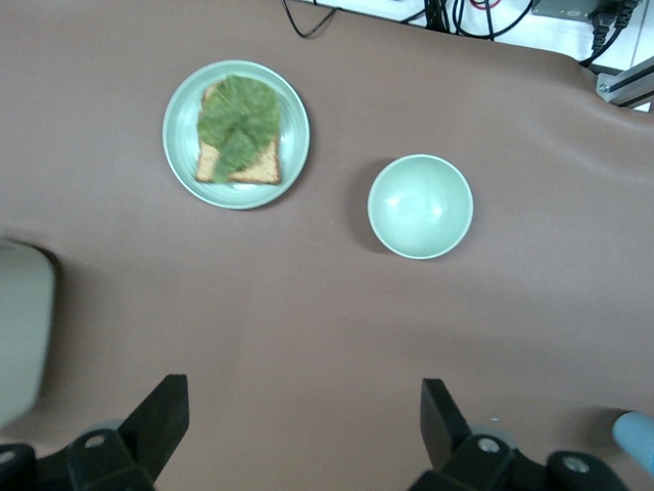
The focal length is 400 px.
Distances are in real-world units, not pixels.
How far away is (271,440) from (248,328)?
170 mm

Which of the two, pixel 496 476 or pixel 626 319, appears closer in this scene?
pixel 496 476

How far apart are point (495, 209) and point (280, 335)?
0.358m

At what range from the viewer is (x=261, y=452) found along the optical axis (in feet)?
1.916

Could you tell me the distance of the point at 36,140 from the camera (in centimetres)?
56.2

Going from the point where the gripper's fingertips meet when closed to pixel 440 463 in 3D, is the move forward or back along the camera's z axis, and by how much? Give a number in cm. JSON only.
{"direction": "back", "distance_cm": 4.9}

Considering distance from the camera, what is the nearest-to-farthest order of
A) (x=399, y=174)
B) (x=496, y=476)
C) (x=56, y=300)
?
(x=496, y=476) → (x=399, y=174) → (x=56, y=300)

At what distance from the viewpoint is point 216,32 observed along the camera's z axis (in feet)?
1.820

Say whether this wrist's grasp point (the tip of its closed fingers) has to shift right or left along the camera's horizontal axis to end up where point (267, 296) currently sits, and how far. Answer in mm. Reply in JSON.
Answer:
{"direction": "left", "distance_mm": 81}

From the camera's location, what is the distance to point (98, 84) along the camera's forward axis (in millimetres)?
558

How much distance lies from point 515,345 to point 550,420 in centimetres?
12.6

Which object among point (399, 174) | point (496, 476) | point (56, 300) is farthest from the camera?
point (56, 300)

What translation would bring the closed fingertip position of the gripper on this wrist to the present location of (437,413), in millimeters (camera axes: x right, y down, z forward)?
(44, -11, -40)

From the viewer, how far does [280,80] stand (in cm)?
53.5

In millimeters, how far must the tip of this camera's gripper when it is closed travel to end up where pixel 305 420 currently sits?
459

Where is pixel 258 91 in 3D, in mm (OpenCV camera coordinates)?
(-98, -214, 533)

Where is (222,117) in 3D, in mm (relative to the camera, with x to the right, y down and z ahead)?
(-145, -179, 532)

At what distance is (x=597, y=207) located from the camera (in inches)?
22.29

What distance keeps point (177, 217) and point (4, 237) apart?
9.97 inches

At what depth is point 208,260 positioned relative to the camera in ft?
1.874

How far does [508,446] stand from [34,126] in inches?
27.31

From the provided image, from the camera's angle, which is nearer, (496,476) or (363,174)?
(496,476)

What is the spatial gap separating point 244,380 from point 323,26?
0.519 metres

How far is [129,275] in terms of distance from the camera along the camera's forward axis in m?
0.572

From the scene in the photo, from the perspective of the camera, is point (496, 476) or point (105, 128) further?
point (105, 128)

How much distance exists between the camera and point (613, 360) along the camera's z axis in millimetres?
577

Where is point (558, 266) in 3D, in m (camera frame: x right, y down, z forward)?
(0.331, 0.024, 0.570)
